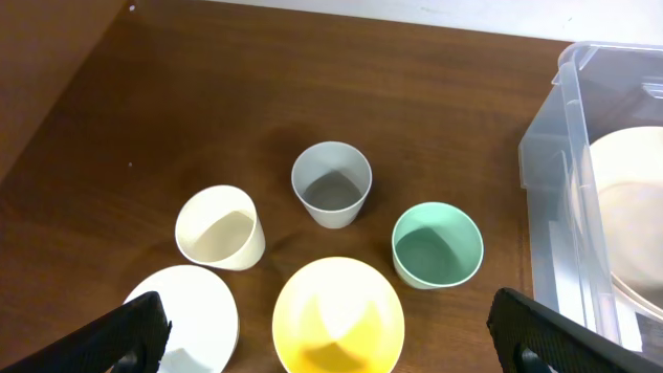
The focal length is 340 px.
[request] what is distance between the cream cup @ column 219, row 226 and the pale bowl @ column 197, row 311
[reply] It's about 9.4 centimeters.
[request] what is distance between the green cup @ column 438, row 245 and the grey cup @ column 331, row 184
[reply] It's about 13.9 centimeters.
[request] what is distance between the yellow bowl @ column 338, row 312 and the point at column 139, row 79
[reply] It's about 45.5 centimeters.
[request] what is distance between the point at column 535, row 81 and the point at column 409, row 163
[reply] It's about 22.7 centimeters.
